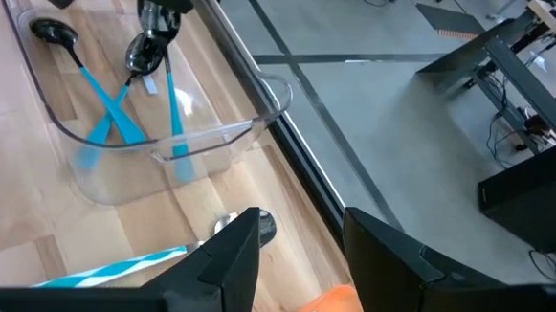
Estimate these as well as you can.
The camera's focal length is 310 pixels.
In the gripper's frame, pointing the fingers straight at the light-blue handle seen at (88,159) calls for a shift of 174mm to the left and 29mm down.
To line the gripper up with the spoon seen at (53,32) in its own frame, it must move 75mm up.
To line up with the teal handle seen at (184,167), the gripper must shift left.
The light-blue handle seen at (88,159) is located 233mm from the end effector's fingertips.
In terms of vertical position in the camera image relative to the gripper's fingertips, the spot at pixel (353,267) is further down.
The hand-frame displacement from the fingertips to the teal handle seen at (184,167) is 102mm to the left, 48mm down and 183mm forward.
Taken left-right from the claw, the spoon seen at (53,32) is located 227mm to the left.
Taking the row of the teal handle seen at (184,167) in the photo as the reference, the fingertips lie below it.
